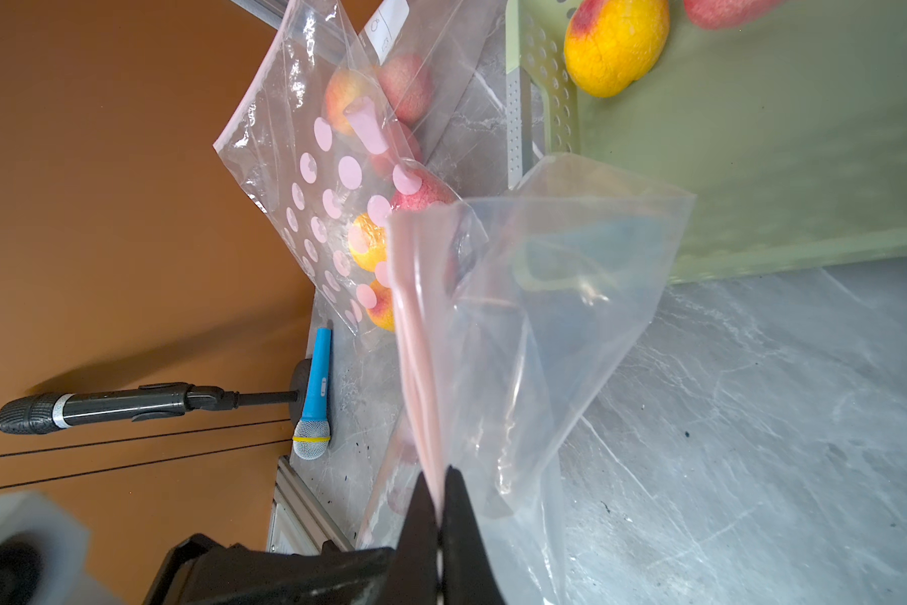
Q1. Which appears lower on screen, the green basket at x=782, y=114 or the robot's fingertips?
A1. The robot's fingertips.

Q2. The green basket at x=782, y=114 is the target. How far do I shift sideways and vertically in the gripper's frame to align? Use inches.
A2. Right 7 inches, up 3 inches.

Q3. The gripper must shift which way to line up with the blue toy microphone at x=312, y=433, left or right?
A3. Left.

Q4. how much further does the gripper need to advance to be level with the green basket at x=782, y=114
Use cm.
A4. About 15 centimeters.

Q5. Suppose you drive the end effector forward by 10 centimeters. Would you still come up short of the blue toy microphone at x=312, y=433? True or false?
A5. True.

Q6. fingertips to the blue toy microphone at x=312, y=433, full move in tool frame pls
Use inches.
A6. Left 7 inches, down 11 inches, forward 11 inches.

